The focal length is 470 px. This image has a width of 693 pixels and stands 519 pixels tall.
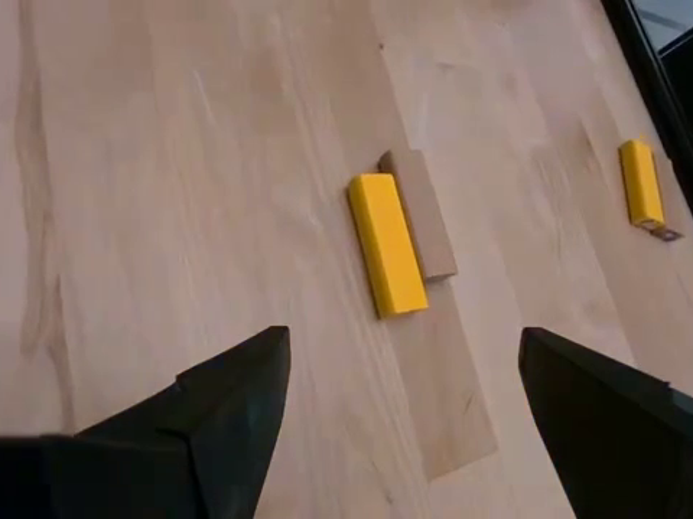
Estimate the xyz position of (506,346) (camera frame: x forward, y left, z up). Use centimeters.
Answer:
(26.8, -9.3, -5.1)

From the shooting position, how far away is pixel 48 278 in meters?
0.182

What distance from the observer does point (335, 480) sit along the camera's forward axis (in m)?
0.203

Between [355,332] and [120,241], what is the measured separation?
0.113 metres

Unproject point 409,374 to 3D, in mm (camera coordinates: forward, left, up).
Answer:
(236, -32, -58)

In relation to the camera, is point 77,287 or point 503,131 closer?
point 77,287

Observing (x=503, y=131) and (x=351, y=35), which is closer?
(x=351, y=35)

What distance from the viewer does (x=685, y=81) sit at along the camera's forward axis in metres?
1.245

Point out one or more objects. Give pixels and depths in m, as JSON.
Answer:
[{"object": "tan block", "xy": [420, 214], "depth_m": 0.255}, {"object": "yellow block", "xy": [386, 242], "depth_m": 0.237}]

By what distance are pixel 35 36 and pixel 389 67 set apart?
0.190 metres

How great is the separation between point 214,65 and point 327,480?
0.210 meters

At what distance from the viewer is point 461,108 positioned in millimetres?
318

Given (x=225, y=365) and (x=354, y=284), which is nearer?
(x=225, y=365)

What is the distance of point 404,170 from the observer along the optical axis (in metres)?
0.259

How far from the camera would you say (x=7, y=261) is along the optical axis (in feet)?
0.584

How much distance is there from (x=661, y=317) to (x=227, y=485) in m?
0.375

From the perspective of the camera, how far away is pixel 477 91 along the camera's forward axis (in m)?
0.331

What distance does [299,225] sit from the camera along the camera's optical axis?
23.6 cm
